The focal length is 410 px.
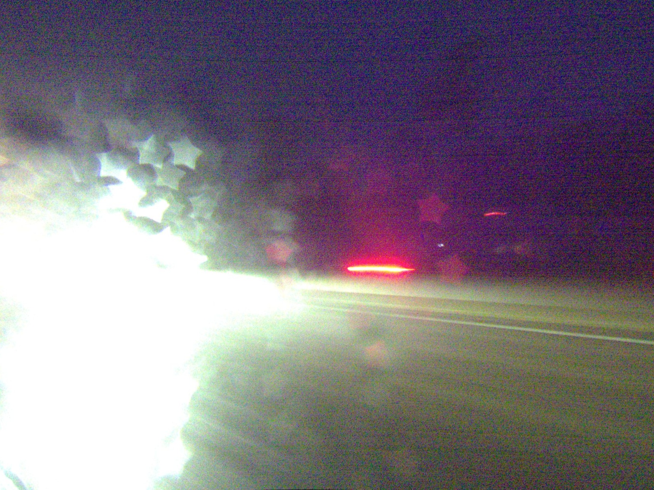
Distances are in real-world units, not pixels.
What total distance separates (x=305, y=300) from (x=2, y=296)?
440 inches

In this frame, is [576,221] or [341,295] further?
[576,221]

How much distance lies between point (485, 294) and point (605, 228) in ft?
97.0

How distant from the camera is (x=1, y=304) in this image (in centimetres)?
1218

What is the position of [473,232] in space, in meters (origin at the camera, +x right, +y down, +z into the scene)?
(16.01, -1.26, 45.50)

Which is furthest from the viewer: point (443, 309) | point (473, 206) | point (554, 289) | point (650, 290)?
point (473, 206)

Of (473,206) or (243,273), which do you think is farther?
(473,206)

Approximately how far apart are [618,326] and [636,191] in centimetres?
2984

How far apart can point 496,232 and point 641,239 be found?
1676 cm

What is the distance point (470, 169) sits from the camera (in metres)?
45.2

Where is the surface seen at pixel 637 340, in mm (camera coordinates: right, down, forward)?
(5009, 1505, 6835)

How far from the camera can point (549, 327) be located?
8234mm

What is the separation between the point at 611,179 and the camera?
34510 millimetres

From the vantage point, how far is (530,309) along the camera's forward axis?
8929mm

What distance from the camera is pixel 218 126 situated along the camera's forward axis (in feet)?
6.22

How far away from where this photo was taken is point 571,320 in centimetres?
837

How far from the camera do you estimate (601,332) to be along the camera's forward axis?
26.1 ft

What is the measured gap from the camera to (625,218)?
3241cm

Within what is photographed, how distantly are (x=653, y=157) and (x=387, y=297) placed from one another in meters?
38.0

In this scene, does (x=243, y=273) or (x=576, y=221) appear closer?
(x=243, y=273)

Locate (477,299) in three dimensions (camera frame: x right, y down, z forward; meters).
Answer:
(3.52, 1.24, 9.74)

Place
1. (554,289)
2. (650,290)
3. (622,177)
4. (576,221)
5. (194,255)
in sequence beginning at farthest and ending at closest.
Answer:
(194,255), (576,221), (622,177), (554,289), (650,290)

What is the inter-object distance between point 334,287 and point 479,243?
37.1 meters
